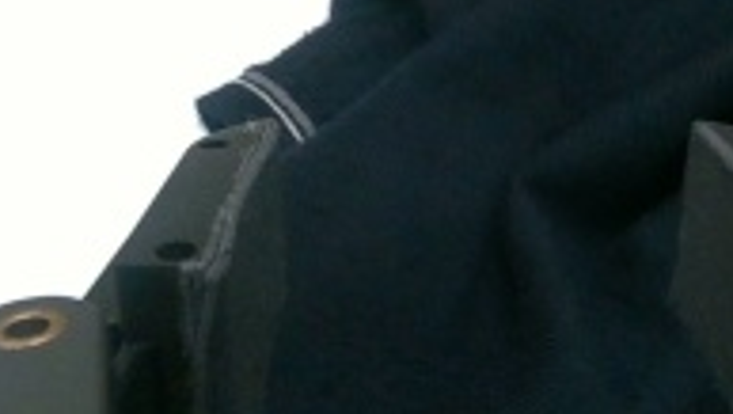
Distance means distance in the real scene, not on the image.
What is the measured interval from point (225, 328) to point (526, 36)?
0.184 meters

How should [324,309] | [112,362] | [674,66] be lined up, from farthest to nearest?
[674,66]
[324,309]
[112,362]

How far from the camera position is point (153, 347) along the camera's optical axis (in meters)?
0.084

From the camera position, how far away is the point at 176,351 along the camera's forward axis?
3.31 inches

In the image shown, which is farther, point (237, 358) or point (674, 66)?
point (674, 66)

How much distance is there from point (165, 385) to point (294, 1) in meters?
0.258

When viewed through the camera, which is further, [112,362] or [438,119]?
[438,119]

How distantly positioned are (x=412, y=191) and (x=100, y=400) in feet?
0.538

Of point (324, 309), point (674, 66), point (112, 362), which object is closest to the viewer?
point (112, 362)

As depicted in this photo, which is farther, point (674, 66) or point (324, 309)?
point (674, 66)

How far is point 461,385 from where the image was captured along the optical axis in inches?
7.67

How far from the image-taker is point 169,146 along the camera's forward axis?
27.4 cm

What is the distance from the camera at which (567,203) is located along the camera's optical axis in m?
0.228

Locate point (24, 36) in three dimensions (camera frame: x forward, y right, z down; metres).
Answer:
(0.300, -0.118, -0.059)

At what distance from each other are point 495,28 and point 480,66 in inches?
0.53

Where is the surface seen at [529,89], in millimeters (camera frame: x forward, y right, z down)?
(244, 49, -35)

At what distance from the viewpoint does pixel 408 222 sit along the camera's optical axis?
0.224 meters

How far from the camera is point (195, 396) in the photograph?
85 mm

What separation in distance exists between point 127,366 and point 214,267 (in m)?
0.013

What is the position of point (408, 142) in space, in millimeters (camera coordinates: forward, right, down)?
(236, 12, -18)

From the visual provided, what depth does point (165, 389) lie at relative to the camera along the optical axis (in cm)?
8.5

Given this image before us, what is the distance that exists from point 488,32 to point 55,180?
0.458ft

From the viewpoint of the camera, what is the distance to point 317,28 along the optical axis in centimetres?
29.4
